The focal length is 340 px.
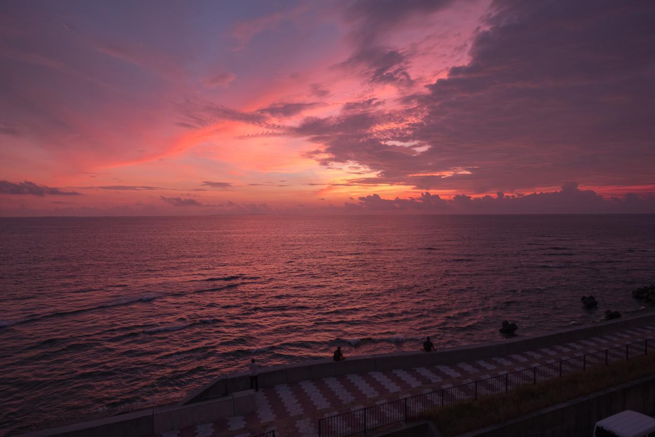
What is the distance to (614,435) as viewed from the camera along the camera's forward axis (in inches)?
465

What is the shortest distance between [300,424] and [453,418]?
19.5 ft

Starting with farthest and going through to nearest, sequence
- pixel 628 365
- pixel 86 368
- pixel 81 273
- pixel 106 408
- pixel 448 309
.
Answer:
pixel 81 273 > pixel 448 309 > pixel 86 368 > pixel 106 408 > pixel 628 365

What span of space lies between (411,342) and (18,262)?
9005 centimetres

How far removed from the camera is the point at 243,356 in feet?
98.1

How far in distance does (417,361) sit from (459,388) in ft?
10.7

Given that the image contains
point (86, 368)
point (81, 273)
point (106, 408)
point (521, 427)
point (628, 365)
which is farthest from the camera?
point (81, 273)

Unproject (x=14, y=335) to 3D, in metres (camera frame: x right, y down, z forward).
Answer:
(-30.93, 11.58, 34.06)

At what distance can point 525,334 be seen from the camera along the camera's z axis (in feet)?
109

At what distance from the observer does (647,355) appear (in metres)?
18.8

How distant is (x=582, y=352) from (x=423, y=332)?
14176mm

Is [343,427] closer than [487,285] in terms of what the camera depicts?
Yes

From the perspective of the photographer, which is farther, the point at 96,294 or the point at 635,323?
the point at 96,294

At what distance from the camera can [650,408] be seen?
52.9 feet

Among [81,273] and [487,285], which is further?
[81,273]

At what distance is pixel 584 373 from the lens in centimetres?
1658

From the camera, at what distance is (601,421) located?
12.5m

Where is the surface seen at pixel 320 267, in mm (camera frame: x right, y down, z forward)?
(-1535, 10801, 76562)

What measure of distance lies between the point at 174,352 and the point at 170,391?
7.31m

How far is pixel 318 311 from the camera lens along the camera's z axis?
43.1m

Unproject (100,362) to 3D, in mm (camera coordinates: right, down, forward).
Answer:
(-18782, 11916, 28453)

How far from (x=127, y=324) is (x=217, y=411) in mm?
28944

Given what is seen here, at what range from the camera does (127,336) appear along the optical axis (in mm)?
34156
